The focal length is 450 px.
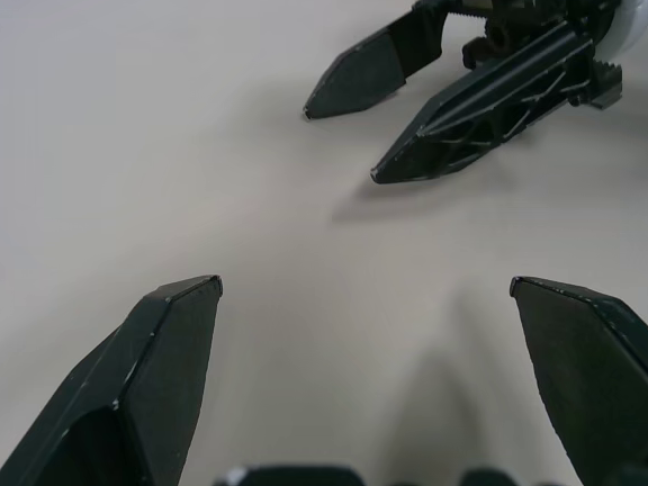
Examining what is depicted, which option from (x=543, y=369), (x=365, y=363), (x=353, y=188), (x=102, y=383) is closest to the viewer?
(x=102, y=383)

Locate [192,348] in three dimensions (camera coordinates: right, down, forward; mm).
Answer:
(-24, 20, 83)

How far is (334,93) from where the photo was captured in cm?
19.9

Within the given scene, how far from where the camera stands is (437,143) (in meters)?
0.134

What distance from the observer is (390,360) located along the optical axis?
0.394 feet

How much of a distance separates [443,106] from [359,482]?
10.9 cm

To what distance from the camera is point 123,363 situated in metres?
0.064

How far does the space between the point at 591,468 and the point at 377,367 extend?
0.187 feet

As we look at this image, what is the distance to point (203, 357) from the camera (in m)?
0.089

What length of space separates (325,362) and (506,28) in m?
0.136

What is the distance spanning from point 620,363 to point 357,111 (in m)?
0.166

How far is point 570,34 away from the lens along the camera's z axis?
0.135 m

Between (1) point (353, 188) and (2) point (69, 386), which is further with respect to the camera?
(1) point (353, 188)

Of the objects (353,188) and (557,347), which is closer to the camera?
(557,347)

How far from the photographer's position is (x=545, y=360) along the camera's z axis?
3.43 inches

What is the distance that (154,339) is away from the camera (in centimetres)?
6.8

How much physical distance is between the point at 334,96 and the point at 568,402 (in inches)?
6.25

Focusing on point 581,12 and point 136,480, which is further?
point 581,12

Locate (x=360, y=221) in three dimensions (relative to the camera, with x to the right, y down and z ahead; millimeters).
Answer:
(13, -8, 158)

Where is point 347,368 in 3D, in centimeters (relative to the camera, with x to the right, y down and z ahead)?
(0.6, 3.4, 11.8)

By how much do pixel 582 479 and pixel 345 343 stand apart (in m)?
0.064

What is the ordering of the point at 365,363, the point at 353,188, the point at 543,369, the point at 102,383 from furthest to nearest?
the point at 353,188
the point at 365,363
the point at 543,369
the point at 102,383

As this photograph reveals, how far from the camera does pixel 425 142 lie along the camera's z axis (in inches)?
5.21
